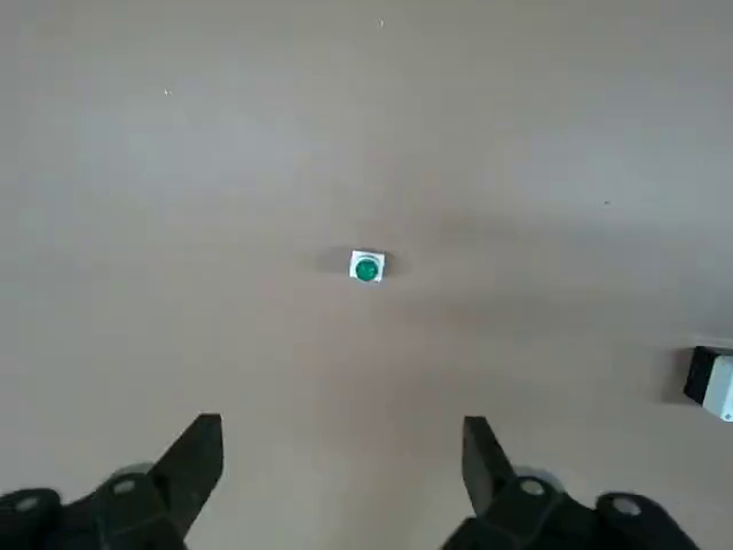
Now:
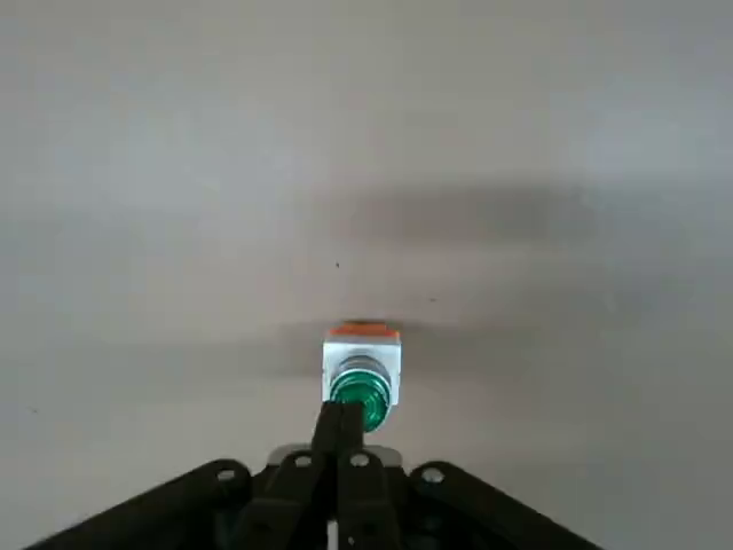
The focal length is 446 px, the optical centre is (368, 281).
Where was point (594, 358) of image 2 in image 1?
[474, 279]
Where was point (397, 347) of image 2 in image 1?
[382, 256]
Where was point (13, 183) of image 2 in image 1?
[217, 167]
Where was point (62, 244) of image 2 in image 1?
[234, 197]
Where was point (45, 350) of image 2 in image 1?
[216, 246]
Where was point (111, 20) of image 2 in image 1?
[274, 102]
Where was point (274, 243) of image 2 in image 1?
[332, 208]
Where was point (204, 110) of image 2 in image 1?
[309, 145]
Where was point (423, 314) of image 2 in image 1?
[396, 249]
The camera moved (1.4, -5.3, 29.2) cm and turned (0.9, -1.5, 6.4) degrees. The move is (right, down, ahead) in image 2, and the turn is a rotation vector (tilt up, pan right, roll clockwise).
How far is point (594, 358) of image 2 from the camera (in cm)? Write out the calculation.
Same point in image 1: (474, 279)
Lens distortion: small
Without the rotation = (474, 279) rotated by (-0.9, 1.5, -6.4) degrees = (486, 273)
Disparity in x = 486 − 594 = -108 px
Pixels from centre = 486 − 368 = 118 px
Depth = (focal length × move right − pixels from centre × move ahead) ÷ disparity = (446 × 1.4 − 118 × 29.2) ÷ (-108) = (624.4 − 3445.6) ÷ (-108) = -2821.2 ÷ (-108) = 26.1 cm
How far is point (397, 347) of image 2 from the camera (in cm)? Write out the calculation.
Same point in image 1: (382, 256)
Lens distortion: small
Without the rotation = (382, 256) rotated by (-0.9, 1.5, -6.4) degrees = (391, 261)
Disparity in y = 261 − 347 = -86 px
Pixels from centre = 261 − 281 = -20 px
Depth = (focal length × move down − pixels from centre × move ahead) ÷ disparity = (446 × (-5.3) − (-20) × 29.2) ÷ (-86) = (-2363.8 − (-584)) ÷ (-86) = -1779.8 ÷ (-86) = 20.7 cm
